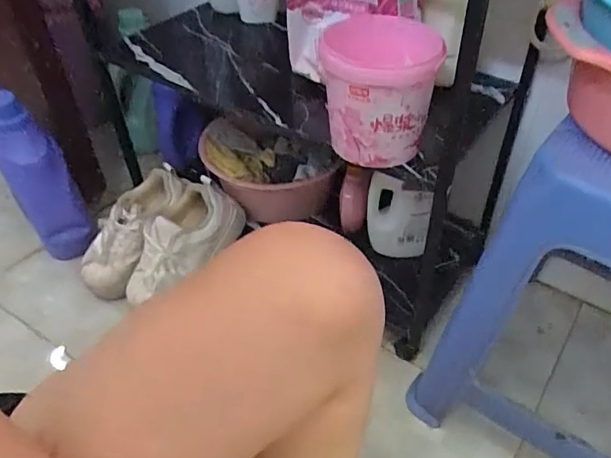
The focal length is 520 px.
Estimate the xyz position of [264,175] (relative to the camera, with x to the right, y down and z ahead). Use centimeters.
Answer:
(-7.4, -10.0, 100.5)

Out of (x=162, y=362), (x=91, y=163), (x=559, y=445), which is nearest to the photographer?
(x=162, y=362)

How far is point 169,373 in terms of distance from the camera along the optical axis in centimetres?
33.9

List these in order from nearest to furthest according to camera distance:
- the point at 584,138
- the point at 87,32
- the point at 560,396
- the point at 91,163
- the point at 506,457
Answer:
the point at 584,138
the point at 506,457
the point at 560,396
the point at 87,32
the point at 91,163

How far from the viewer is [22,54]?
3.067ft

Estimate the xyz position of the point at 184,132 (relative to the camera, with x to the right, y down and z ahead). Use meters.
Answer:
(-0.219, -0.178, 1.006)

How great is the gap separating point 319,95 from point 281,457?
1.650ft

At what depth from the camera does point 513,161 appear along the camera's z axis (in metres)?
0.851

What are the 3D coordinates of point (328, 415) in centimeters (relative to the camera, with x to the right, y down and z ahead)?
(1.8, 14.3, 38.9)

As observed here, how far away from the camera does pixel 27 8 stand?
2.888ft

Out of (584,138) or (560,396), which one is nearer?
(584,138)

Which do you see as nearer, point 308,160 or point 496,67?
point 496,67

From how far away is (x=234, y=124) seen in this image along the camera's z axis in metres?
0.987

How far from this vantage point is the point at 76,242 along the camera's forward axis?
0.961 m

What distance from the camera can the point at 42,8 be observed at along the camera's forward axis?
2.866 feet

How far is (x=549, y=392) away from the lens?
78.0 cm

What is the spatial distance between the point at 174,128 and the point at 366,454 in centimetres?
67.5

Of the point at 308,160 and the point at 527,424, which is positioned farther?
the point at 308,160

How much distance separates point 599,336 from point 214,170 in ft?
2.366

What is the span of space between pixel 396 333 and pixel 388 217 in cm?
19.6

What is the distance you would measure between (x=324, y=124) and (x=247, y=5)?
27.5cm

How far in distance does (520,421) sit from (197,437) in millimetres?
462

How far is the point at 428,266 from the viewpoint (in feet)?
2.878
